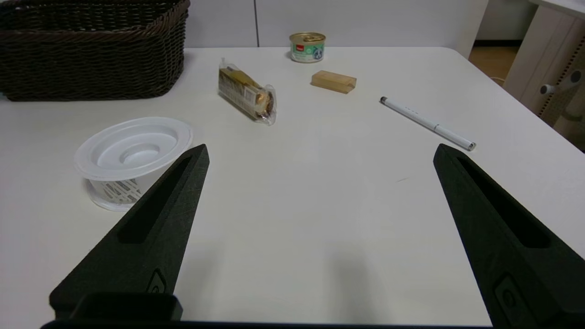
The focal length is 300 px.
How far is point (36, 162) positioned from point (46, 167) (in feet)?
0.07

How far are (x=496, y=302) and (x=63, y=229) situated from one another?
1.051ft

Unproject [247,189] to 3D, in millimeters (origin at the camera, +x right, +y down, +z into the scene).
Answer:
(-48, 22, 304)

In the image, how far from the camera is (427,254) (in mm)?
244

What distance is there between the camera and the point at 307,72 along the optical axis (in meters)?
0.56

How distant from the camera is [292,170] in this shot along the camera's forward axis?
0.33 meters

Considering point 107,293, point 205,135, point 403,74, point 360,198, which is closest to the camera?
point 107,293

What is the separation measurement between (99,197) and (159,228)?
25.3 cm

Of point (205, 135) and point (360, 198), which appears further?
point (205, 135)

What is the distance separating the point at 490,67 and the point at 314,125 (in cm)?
257.9

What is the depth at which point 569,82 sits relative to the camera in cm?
106.6

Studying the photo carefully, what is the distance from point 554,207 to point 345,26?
522mm

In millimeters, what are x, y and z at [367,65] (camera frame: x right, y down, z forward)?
(142, -201, 581)

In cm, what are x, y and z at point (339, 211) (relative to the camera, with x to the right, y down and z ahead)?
(4.2, 4.0, 28.1)

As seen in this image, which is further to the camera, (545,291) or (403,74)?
(403,74)

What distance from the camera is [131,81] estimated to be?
44.0 cm

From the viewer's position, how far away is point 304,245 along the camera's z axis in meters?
0.25

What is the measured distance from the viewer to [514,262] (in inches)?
3.13

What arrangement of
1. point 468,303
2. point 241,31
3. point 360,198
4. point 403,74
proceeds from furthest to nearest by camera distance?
point 241,31, point 403,74, point 360,198, point 468,303

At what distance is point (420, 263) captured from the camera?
237mm

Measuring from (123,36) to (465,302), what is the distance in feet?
1.56

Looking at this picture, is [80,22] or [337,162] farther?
[80,22]

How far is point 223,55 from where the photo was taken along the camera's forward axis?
0.63 metres
